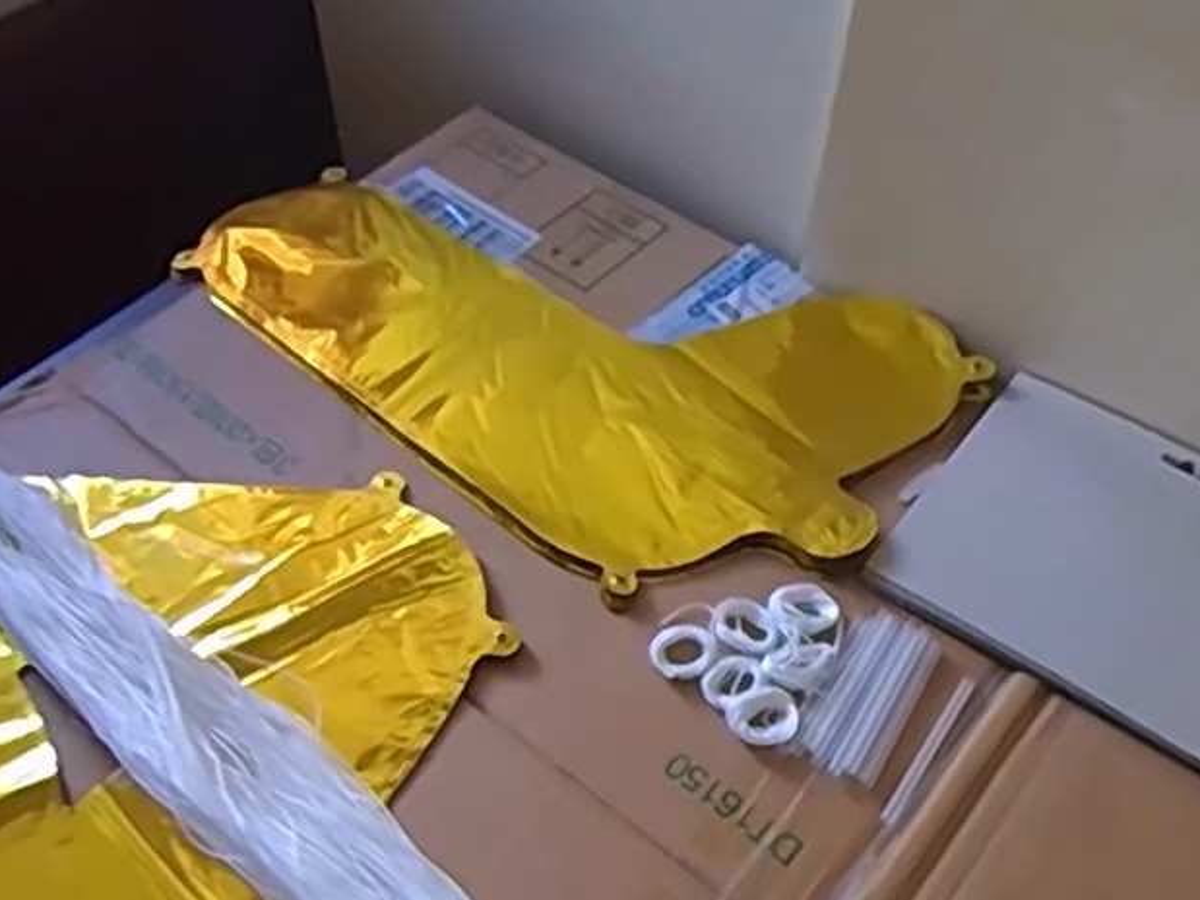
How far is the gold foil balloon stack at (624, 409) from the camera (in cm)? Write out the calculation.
Endpoints: (176, 255), (939, 430)
Actual size: about 41.6 cm
Apparent size = sqrt((939 - 176)^2 + (430 - 255)^2) = 783 px
Focal length: about 1190 px
Distance = focal length * actual size / apparent size = 1190 * 41.6 / 783 = 63.2 cm
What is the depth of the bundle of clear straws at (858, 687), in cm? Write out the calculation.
Endpoints: (906, 618), (827, 771)
Actual size: about 7.3 cm
Apparent size = sqrt((906 - 827)^2 + (771 - 618)^2) = 172 px
Distance = focal length * actual size / apparent size = 1190 * 7.3 / 172 = 50.5 cm
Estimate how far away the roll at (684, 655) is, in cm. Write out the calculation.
Endpoints: (647, 652), (720, 652)
Actual size: about 3.2 cm
Apparent size = 720 - 647 = 73 px
Distance = focal length * actual size / apparent size = 1190 * 3.2 / 73 = 52.2 cm
